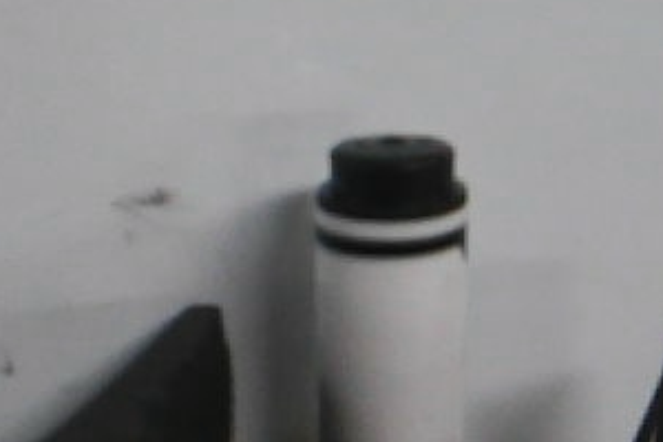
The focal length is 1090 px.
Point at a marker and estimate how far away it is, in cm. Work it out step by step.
Position in the image: (390, 204)
Endpoints: (321, 395), (462, 395)
Size in the image = 462 - 321 = 141 px
Physical size ~ 1.5 cm
Distance from the camera = focal length * physical size / size in the image = 1090 * 1.5 / 141 = 11.6 cm
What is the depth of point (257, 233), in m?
0.125
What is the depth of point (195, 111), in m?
0.119
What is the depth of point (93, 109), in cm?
11.5
